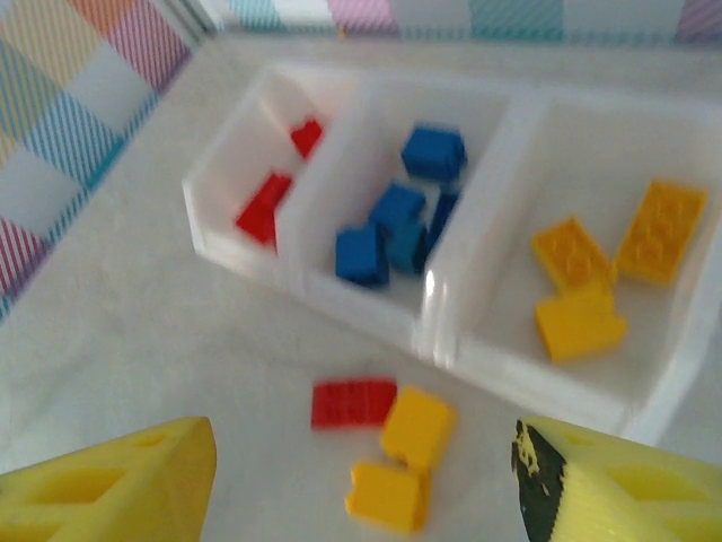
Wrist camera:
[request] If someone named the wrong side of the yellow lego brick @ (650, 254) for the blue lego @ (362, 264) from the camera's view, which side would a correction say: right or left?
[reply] left
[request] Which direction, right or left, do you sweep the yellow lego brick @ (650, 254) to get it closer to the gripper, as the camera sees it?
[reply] left
